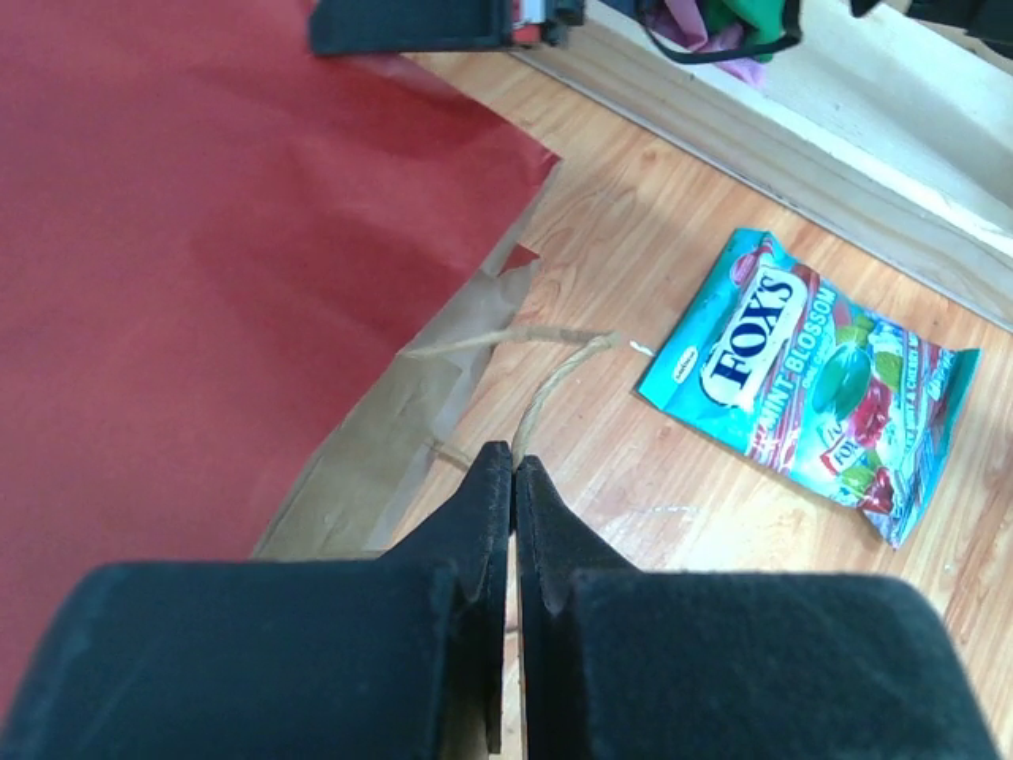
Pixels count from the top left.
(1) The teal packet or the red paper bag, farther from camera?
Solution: teal packet
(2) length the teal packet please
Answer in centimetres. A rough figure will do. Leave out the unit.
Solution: 17
